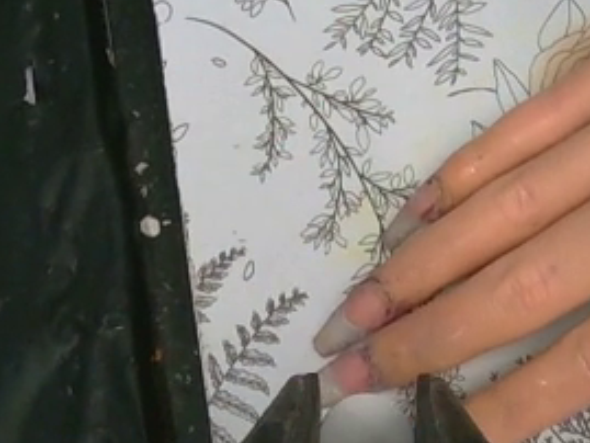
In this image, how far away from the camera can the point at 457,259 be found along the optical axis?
0.624 feet

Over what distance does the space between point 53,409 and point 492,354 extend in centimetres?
11.2

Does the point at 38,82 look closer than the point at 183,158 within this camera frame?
No

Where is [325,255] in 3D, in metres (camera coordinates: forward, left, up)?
(0.214, -0.008, -0.009)

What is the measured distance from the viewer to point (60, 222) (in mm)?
240

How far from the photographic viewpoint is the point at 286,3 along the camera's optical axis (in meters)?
0.236

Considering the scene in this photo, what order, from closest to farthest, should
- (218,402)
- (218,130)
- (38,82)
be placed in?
(218,402) < (218,130) < (38,82)

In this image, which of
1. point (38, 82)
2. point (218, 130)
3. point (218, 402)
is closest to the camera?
point (218, 402)

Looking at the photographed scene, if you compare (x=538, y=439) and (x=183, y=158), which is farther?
(x=183, y=158)

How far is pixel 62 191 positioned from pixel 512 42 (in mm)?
126

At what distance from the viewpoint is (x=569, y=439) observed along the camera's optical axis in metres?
0.188

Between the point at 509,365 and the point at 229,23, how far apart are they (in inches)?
4.63

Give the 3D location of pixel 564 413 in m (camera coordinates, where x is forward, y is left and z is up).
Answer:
(0.175, -0.057, -0.040)

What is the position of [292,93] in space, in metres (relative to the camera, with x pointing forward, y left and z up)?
(0.228, 0.000, 0.033)

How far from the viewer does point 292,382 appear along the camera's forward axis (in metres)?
0.137

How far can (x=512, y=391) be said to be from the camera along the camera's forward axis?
0.178 meters

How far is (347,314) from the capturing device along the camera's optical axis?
0.202 meters

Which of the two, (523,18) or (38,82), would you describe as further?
(38,82)

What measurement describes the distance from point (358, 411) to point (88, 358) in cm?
11.6

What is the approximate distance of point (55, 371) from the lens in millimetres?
227

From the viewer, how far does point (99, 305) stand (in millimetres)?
230

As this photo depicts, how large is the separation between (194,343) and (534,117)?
3.93 inches

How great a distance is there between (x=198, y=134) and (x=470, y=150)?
0.074 meters
